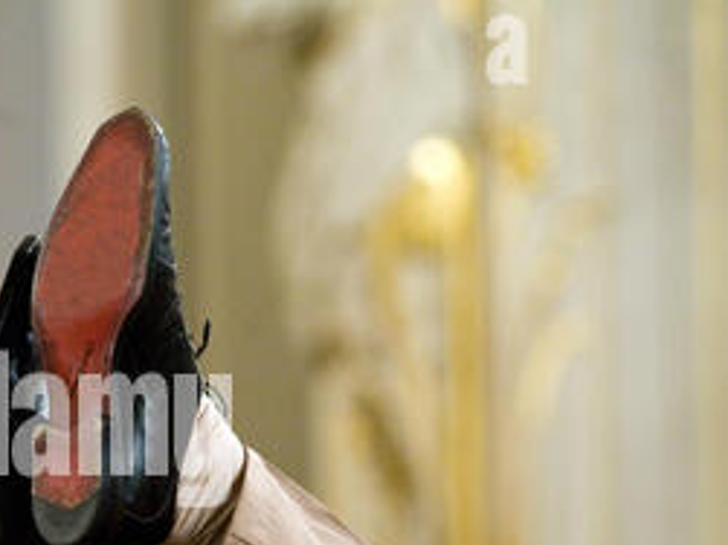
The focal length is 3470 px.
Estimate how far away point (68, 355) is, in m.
2.254
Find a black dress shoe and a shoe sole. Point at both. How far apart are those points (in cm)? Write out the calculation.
Black dress shoe: at (114, 337), depth ≈ 219.5 cm
Shoe sole: at (91, 302), depth ≈ 222.0 cm
Gap in the image plane ≈ 2.7 cm
Depth gap = 222.0 - 219.5 = 2.5 cm
Total distance = √(gap in the image plane² + depth gap²) = √(2.7² + 2.5²) = 3.7 cm
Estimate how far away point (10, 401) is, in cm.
236.3
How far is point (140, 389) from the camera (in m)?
2.197
